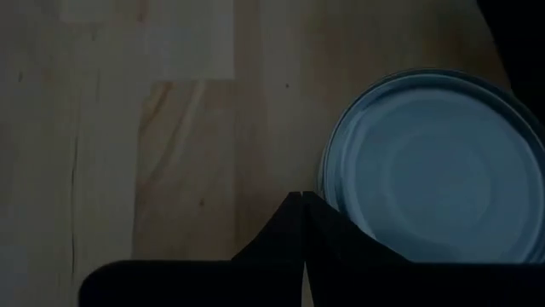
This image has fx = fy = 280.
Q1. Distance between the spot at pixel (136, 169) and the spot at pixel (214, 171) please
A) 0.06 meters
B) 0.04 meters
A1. B

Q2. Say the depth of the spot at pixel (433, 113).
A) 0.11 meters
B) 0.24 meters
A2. A

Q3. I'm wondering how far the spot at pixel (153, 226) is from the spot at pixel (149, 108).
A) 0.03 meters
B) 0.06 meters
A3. B

